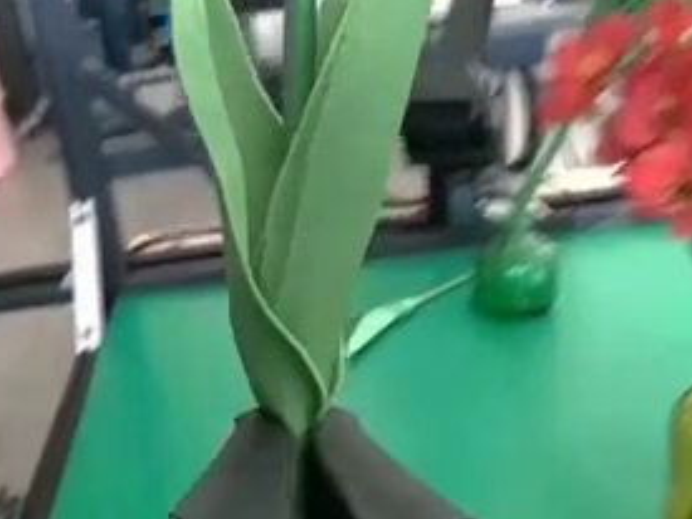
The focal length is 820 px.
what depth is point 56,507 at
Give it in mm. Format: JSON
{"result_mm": 535}

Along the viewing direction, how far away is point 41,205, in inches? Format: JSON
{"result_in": 157.6}

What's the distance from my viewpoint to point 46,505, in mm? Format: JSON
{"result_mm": 538}

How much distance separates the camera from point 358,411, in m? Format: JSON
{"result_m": 0.618}

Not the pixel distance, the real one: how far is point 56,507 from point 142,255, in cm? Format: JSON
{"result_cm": 39.1}

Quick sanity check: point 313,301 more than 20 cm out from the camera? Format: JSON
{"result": false}

